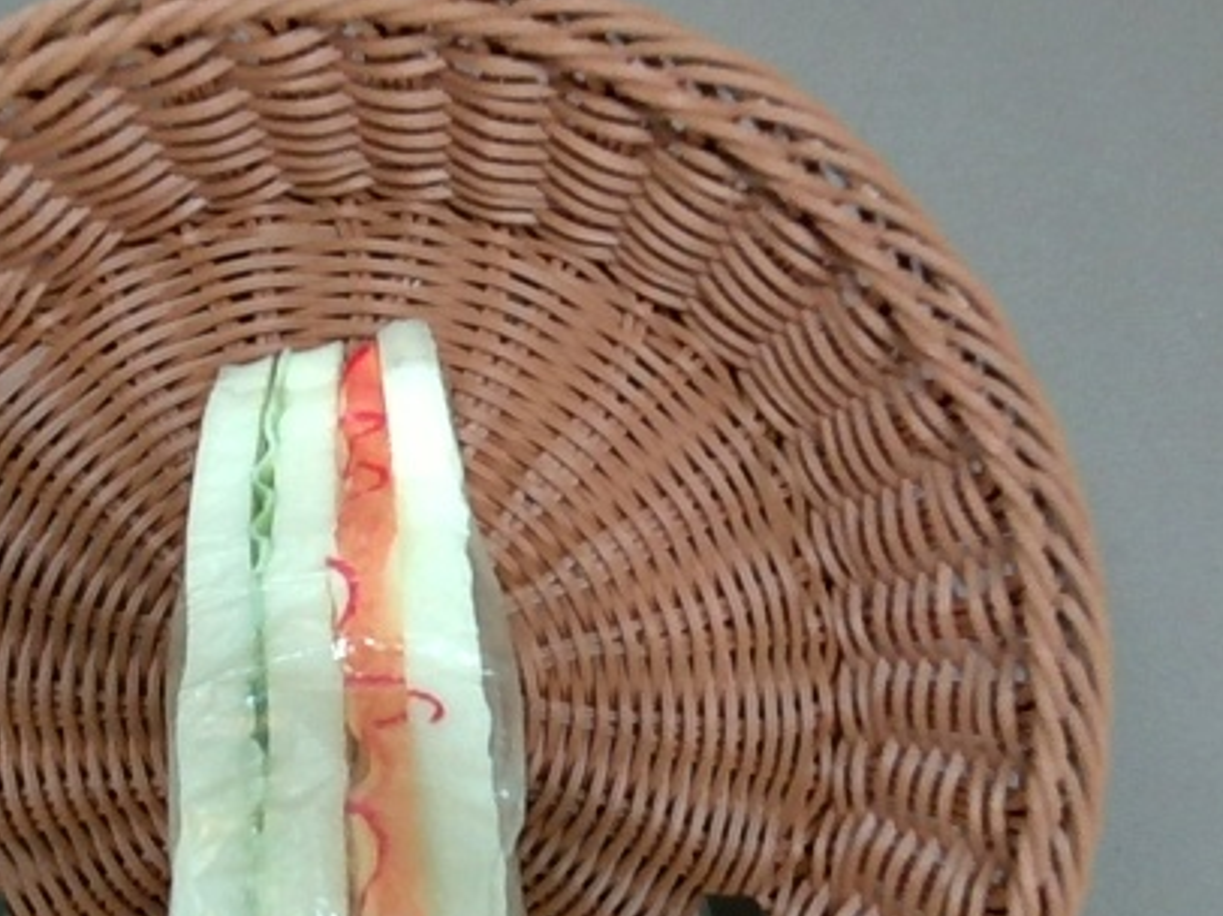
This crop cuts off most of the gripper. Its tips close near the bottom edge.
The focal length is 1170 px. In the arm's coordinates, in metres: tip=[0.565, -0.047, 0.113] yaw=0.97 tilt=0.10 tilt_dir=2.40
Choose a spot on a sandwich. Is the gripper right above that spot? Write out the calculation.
Sandwich: at (344, 799)
Where the gripper would land: (361, 914)
Gap right in the picture ≈ -0.002 m
Gap up in the picture ≈ 0.014 m
Picture right, in the arm's axes = (cos(yaw), sin(yaw)) = (cos(0.97), sin(0.97)) = (0.565, 0.825)
Picture up, in the arm's axes = (-sin(yaw), cos(yaw)) = (-0.825, 0.565)
Move = gap right × picture right + gap up × picture up = -0.002 × (0.565, 0.825) + 0.014 × (-0.825, 0.565) = (-0.013, 0.006) m
New position = tip + move = (0.565, -0.047) + (-0.013, 0.006) = (0.552, -0.041) m
Length of the move = √((-0.013)² + 0.006²) = 0.014 m
Lined up (within 0.02 m)? 0.014 < 0.02, so yes
